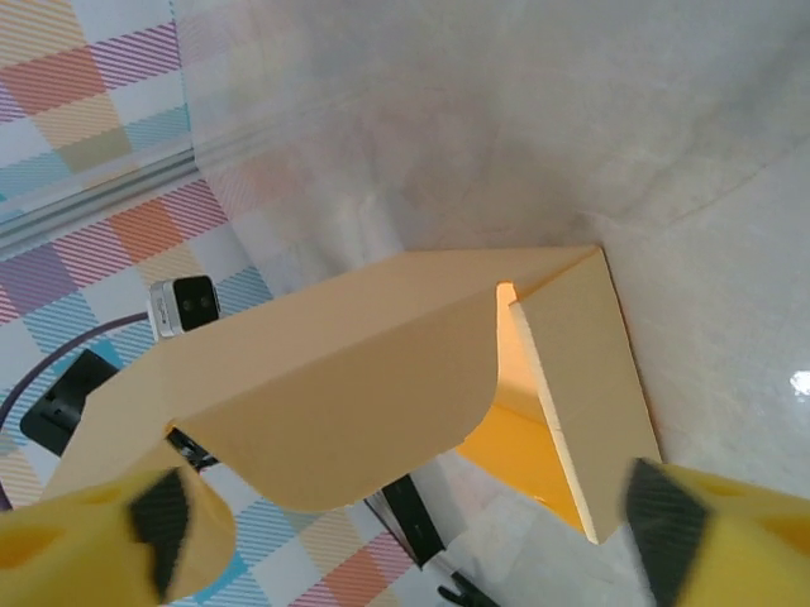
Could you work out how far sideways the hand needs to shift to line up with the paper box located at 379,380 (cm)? 0.7 to the left
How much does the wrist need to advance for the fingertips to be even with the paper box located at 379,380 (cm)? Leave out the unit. 4.9
